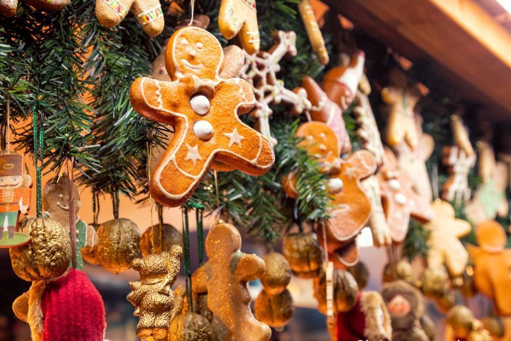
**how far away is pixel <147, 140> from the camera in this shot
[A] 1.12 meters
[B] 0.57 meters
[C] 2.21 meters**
[B]

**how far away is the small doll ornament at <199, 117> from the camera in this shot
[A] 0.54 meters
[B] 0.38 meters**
[A]

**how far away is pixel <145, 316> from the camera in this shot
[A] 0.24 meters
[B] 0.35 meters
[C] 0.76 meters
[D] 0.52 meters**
[D]

